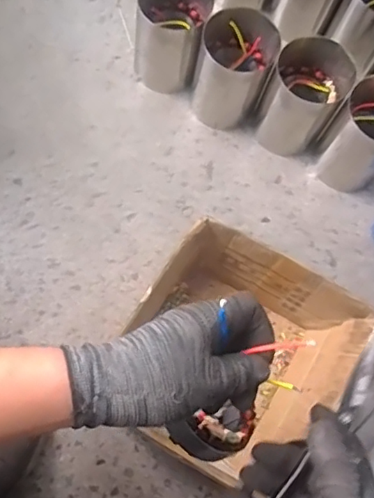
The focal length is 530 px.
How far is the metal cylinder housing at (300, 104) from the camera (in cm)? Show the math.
Endpoints: (336, 42), (262, 147)
Actual size ≈ 21.4 cm
Size in pixels = √((336 − 262)² + (147 − 42)²) = 128 px
Distance from the camera = focal length × actual size / size in pixels = 530 × 21.4 / 128 = 88.6 cm
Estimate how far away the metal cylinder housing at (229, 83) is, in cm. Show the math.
Endpoints: (246, 7), (222, 130)
Actual size ≈ 21.2 cm
Size in pixels = √((246 − 222)² + (130 − 7)²) = 125 px
Distance from the camera = focal length × actual size / size in pixels = 530 × 21.2 / 125 = 89.9 cm
